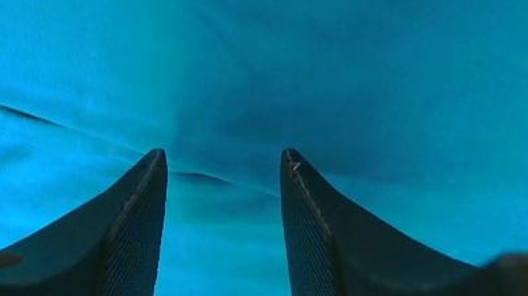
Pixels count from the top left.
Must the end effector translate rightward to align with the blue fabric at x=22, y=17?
no

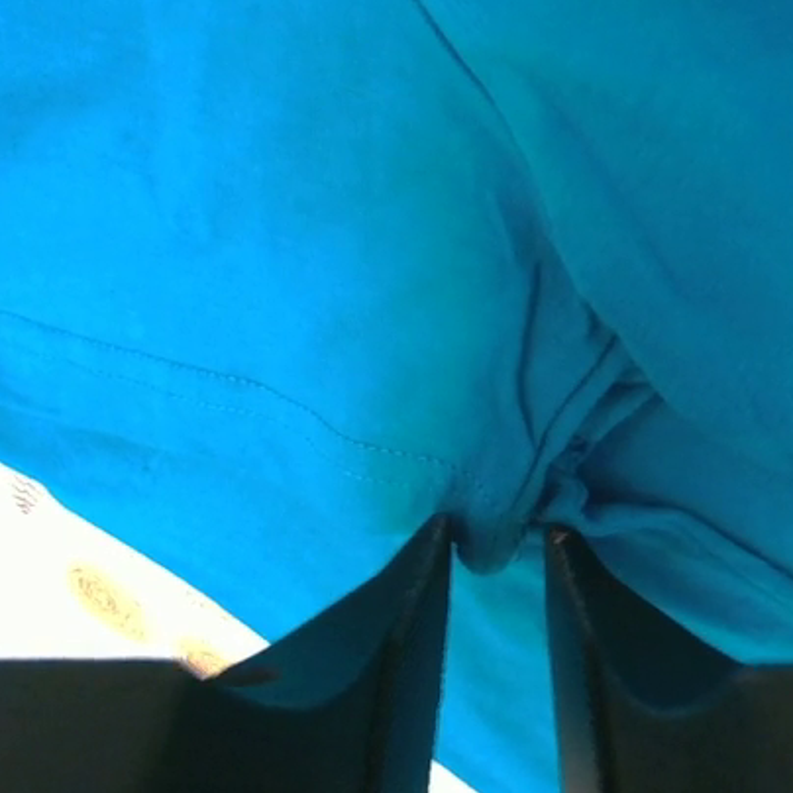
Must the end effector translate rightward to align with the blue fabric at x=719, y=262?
yes

